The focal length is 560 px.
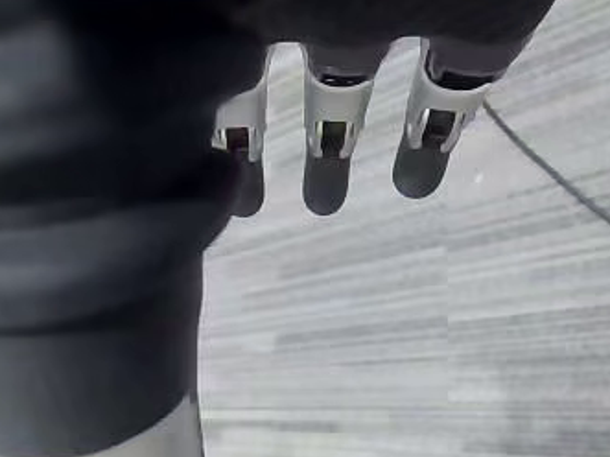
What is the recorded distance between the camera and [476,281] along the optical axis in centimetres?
68.7

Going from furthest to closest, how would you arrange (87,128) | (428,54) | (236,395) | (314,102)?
(236,395)
(314,102)
(428,54)
(87,128)

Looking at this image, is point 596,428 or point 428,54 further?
point 596,428

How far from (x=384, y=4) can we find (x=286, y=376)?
79.8 cm

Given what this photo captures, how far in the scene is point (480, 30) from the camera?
8.4cm

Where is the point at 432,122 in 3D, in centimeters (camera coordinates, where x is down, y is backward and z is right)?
(-2.6, -15.1, 3.2)

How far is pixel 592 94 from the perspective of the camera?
673 mm

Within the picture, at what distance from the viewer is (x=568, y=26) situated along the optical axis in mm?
713

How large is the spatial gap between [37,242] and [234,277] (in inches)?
36.86

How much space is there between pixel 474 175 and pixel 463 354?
0.735ft

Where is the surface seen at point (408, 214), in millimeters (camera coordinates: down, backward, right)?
(-17, -778, 137)

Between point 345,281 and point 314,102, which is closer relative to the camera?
point 314,102

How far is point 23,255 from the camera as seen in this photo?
0.043 metres

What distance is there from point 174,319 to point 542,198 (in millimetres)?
682

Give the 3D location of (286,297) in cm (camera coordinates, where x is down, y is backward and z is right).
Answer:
(10.9, -87.5, -3.0)

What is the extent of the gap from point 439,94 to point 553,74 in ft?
2.122

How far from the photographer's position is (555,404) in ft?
1.937

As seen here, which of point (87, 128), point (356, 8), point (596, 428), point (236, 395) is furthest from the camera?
point (236, 395)

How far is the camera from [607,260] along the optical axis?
0.609m

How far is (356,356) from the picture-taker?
2.500 ft

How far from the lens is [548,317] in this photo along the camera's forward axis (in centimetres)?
62.5

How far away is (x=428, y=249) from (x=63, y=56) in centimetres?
72.5
